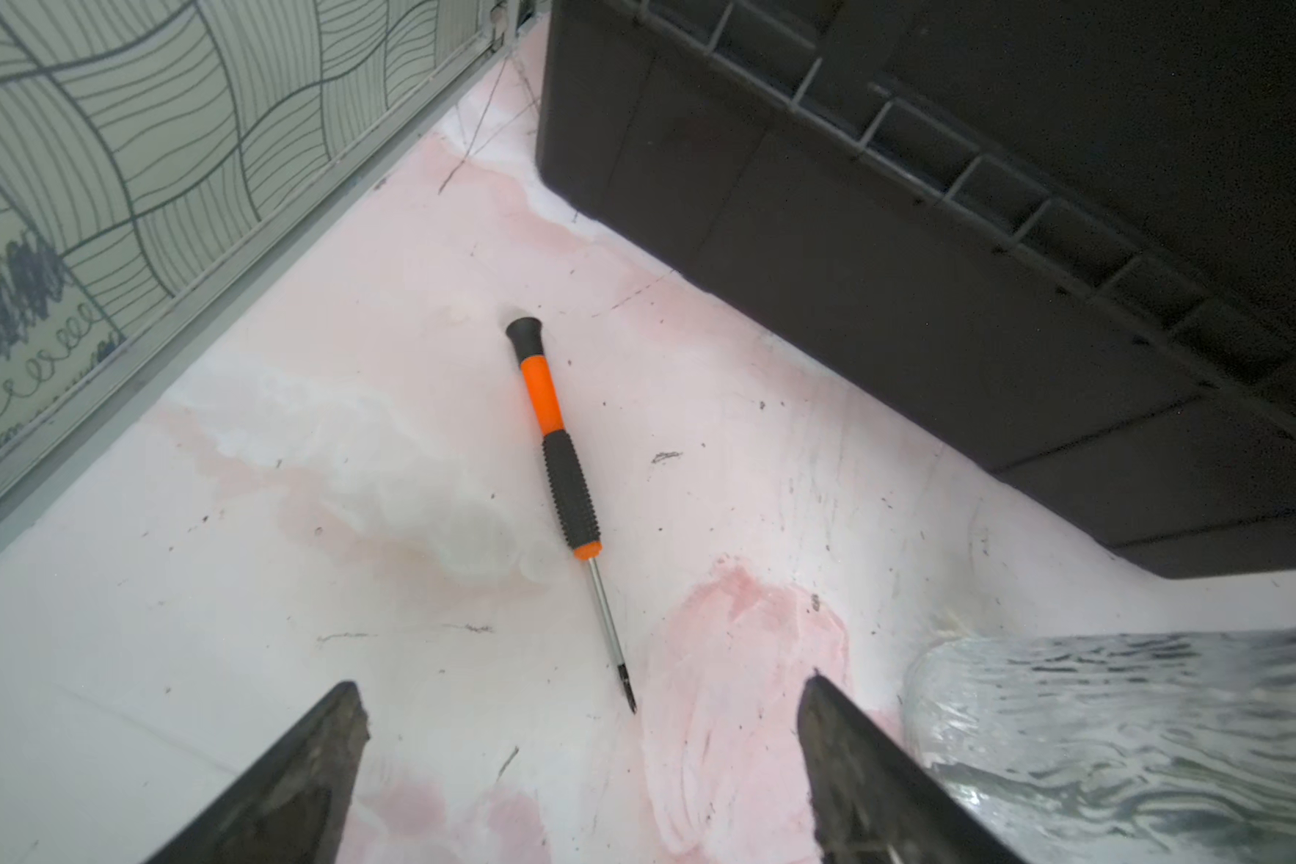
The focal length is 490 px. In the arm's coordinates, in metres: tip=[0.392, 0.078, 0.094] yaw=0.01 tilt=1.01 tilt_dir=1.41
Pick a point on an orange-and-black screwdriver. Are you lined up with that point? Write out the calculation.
Orange-and-black screwdriver: pixel (561, 458)
Going straight down, the gripper lands at: (520, 716)
Error right in the image ≈ 0.009 m
Error up in the image ≈ 0.081 m
Image right, in the arm's axes = (cos(yaw), sin(yaw)) = (cos(0.01), sin(0.01)) = (1.000, 0.010)
Image up, in the arm's axes = (-sin(yaw), cos(yaw)) = (-0.010, 1.000)
Move = error right × image right + error up × image up = 0.009 × (1.000, 0.010) + 0.081 × (-0.010, 1.000) = (0.008, 0.081) m
New position = tip + move = (0.392, 0.078) + (0.008, 0.081) = (0.400, 0.159) m
Length of the move = √(0.008² + 0.081²) = 0.081 m
Lined up (within 0.02 m)? 0.081 ≥ 0.02, so no
